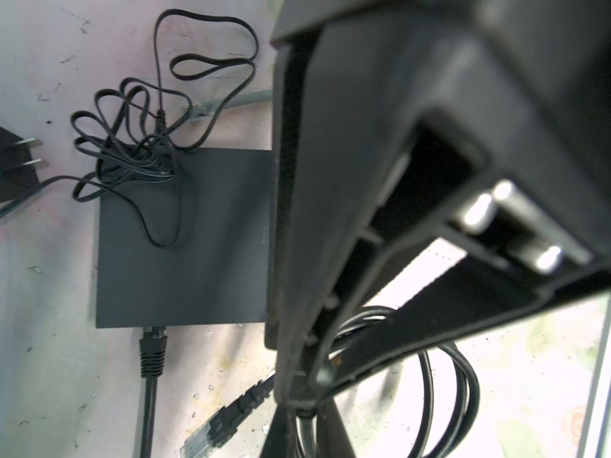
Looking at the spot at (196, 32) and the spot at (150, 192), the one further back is the spot at (196, 32).
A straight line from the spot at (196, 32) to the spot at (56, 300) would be 0.199 m long.
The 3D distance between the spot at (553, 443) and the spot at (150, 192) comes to 0.352 m.
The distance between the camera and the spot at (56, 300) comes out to 0.164 m.
